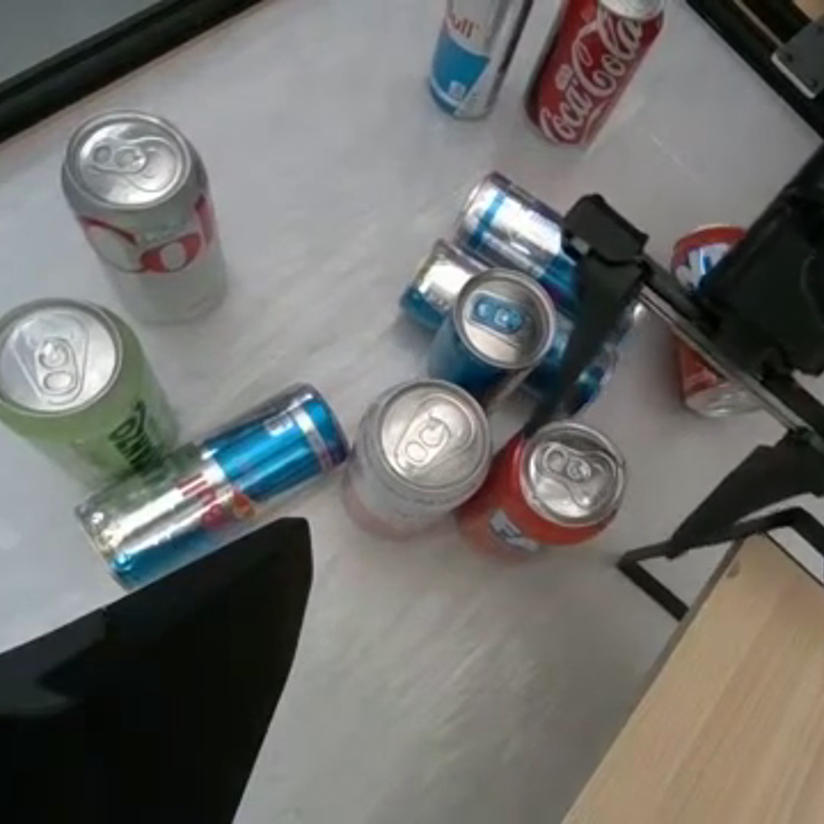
Suppose the green upright can at (72,387) and a cup placed at the exact middle of the image trade positions. Which way does the cup travel, right or left? -> left
In a top-to-bottom list of what's in the photo, would the green upright can at (72,387) be placed after the red-and-white upright can at (149,211)? -> yes
Dragging the green upright can at (72,387) to the left in the image: toward the centre or away from the centre? -> away from the centre
Suppose the red-and-white upright can at (149,211) moved straight down the image without any sideways drift. Would it end up in the right half of the frame? -> no
